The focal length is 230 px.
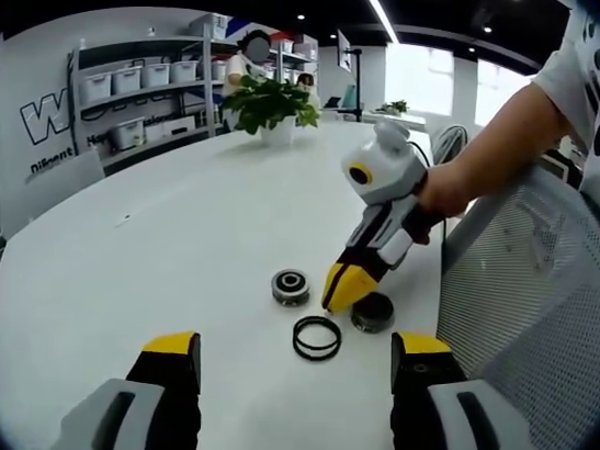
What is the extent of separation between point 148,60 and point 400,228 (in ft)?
9.92

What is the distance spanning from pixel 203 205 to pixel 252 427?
41.4 centimetres

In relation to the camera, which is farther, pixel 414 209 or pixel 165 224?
pixel 165 224

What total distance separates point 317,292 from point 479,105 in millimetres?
5761

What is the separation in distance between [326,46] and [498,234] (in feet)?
19.42

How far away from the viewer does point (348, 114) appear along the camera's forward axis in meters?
2.04

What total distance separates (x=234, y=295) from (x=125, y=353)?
0.490ft

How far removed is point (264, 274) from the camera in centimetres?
28.0

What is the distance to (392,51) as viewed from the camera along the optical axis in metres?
3.90

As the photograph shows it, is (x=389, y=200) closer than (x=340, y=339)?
No

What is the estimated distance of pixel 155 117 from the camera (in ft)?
7.12

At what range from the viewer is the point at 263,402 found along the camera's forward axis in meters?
0.15

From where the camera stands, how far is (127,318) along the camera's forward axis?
205 millimetres

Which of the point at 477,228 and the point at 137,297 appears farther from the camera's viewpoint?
the point at 477,228

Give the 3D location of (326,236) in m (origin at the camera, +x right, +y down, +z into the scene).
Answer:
(0.040, 0.017, 0.350)

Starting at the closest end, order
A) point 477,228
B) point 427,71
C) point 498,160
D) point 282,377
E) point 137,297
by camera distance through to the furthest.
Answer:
point 282,377 < point 498,160 < point 137,297 < point 477,228 < point 427,71

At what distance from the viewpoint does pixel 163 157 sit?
3.041 ft

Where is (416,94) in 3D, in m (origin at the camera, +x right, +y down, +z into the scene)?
(2.540, -2.900, 4.102)

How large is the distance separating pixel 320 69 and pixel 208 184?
541.9 centimetres

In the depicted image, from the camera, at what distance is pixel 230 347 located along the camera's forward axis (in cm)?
19.2

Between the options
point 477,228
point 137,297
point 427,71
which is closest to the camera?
point 137,297

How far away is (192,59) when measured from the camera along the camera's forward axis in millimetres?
2189

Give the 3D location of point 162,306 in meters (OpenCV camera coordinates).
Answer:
(-0.163, 0.095, 0.229)
